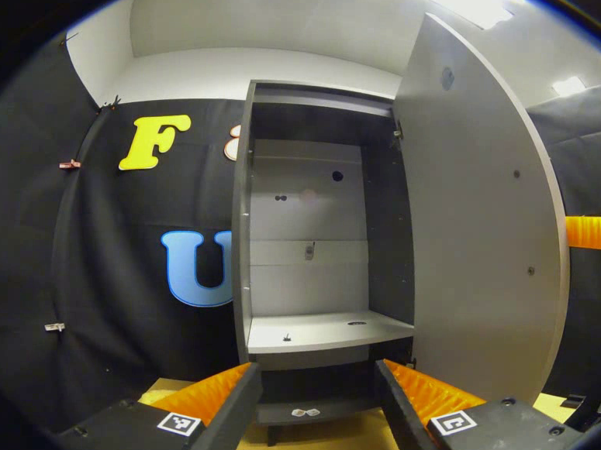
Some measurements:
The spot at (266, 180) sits 30.6in from the camera.
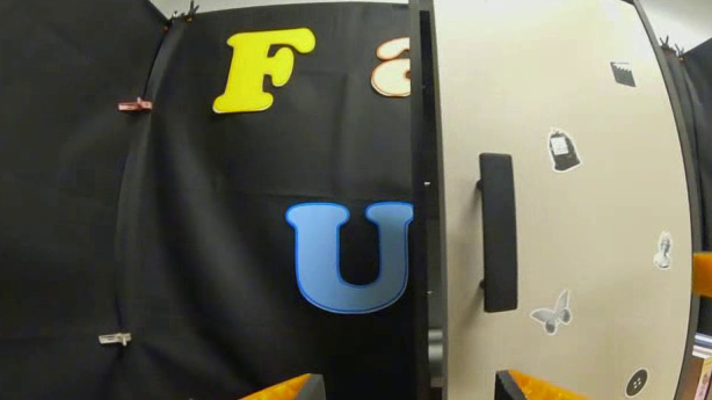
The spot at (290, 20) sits 42.2in from the camera.
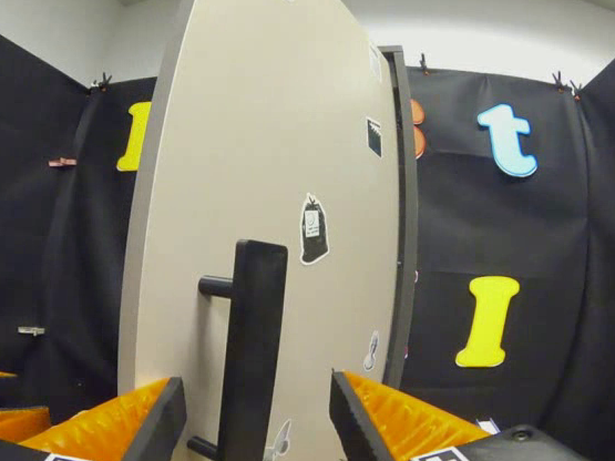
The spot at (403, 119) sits 16.8in from the camera.
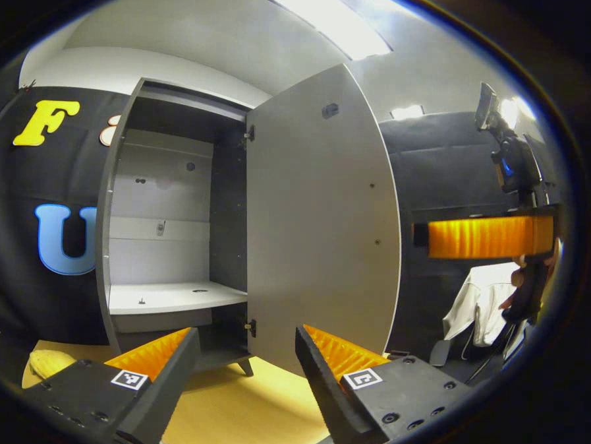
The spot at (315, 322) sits 15.1in from the camera.
